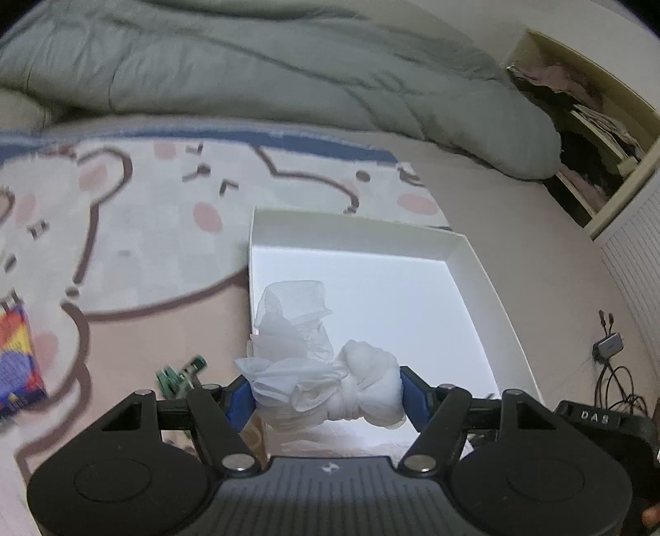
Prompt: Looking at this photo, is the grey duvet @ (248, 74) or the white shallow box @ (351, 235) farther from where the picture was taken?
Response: The grey duvet

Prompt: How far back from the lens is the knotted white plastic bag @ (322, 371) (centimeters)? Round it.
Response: 12 centimeters

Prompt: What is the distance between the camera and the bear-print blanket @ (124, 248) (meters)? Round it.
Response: 0.26 meters

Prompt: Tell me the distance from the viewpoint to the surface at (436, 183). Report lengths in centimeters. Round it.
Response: 58 centimeters

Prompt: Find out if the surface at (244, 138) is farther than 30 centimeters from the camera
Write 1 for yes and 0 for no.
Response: 1

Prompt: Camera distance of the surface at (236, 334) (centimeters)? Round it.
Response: 26 centimeters

